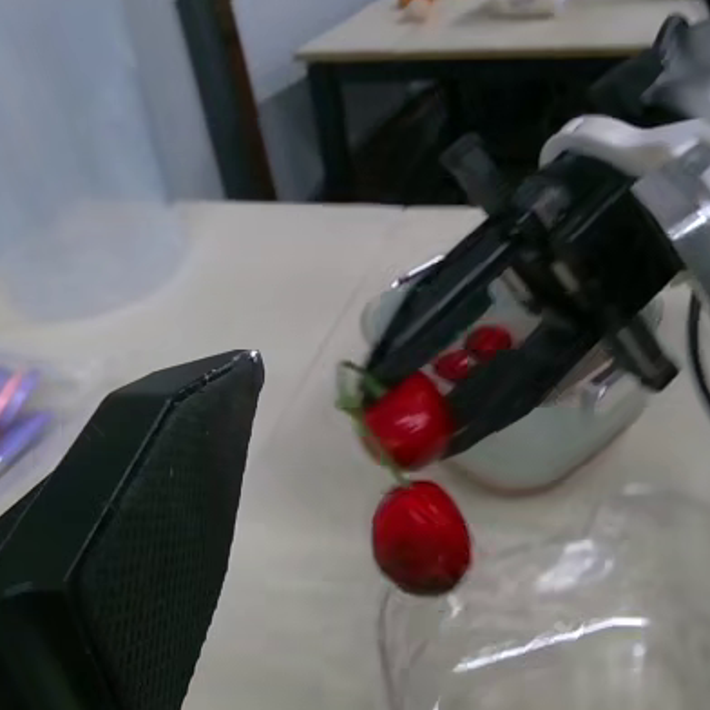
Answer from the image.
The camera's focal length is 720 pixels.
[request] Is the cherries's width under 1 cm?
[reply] No
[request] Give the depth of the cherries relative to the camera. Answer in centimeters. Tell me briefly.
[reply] 19.6 cm, roughly.
